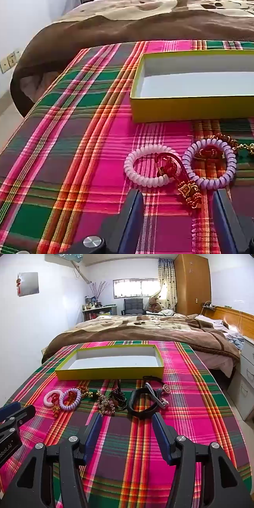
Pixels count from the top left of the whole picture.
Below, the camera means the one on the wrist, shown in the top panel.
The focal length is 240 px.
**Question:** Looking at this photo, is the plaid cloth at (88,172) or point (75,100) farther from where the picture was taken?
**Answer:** Point (75,100).

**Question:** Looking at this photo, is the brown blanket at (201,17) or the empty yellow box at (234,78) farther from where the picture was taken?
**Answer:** The brown blanket.

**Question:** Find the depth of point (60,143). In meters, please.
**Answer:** Approximately 0.284 m.

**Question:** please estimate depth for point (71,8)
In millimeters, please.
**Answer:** Approximately 2405 mm.

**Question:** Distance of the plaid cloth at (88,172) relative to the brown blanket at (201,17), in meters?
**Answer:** Approximately 0.866 m.

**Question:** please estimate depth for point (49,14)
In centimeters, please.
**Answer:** Approximately 202.0 cm.

